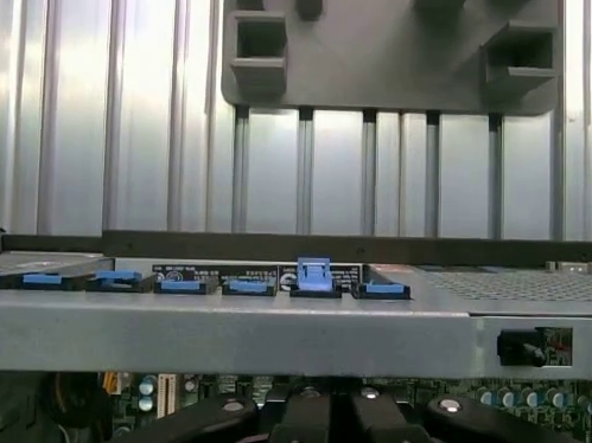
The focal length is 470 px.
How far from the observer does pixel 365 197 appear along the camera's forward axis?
0.948 feet

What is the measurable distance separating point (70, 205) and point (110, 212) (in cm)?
2.5

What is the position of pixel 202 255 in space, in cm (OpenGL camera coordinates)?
(-5.4, -1.9, -27.2)

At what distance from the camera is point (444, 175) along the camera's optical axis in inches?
11.37

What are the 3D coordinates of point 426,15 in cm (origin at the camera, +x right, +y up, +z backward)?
(8.2, 13.0, -28.7)

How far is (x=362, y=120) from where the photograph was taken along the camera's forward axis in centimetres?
29.1

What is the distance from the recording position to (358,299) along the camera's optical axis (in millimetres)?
138

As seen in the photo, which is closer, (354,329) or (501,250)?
(354,329)

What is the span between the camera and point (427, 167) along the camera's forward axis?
0.948ft

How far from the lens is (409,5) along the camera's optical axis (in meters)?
0.288

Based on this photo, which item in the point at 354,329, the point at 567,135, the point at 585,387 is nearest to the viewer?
the point at 354,329

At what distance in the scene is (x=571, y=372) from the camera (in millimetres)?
118

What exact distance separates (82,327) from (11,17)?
261mm

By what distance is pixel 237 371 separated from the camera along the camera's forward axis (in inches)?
4.65

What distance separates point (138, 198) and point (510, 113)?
23.9 centimetres

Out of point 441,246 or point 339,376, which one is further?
point 441,246

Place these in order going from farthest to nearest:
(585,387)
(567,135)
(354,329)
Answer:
(567,135) → (585,387) → (354,329)

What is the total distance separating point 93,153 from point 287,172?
0.120 metres

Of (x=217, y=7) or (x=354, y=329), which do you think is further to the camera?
(x=217, y=7)

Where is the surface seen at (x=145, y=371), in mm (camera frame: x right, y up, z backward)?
(-38, -38, -119)

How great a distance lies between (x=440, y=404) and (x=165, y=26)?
27.3 centimetres

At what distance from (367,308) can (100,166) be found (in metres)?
0.222

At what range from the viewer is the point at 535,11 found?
0.286 meters
